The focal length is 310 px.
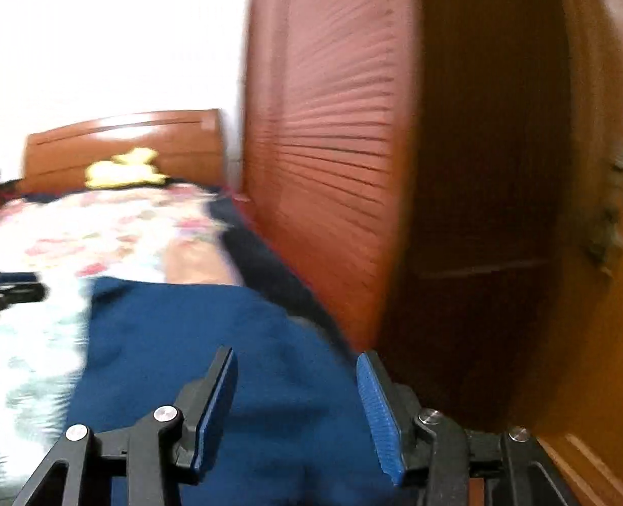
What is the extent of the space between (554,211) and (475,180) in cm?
33.9

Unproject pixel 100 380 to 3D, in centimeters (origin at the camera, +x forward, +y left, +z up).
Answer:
(20.5, 17.9, -10.6)

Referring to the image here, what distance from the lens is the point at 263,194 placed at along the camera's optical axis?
1.248 m

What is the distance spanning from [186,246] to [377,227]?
1.621 ft

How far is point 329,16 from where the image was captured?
0.550 m

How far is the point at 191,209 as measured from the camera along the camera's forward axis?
1268mm

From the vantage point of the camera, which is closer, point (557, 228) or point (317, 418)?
point (317, 418)

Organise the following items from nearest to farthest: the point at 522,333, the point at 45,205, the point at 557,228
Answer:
the point at 557,228 < the point at 522,333 < the point at 45,205

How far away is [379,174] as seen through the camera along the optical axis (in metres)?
0.474

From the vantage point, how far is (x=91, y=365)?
0.220m

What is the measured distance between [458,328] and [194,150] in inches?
72.02

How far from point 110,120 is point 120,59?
454mm

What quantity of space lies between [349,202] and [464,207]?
0.213 meters

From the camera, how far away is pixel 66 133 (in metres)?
1.473

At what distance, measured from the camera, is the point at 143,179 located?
1.570 m

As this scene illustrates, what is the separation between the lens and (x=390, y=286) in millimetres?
478

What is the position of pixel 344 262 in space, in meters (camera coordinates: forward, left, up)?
(0.612, -0.064, -0.019)

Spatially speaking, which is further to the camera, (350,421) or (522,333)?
(522,333)

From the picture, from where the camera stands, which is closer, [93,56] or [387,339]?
[387,339]

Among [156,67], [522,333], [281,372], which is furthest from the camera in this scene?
[156,67]

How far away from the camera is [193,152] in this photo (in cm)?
182.7

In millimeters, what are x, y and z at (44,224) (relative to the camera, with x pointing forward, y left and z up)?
(1104, 1295, 169)

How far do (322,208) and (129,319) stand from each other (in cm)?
48.9
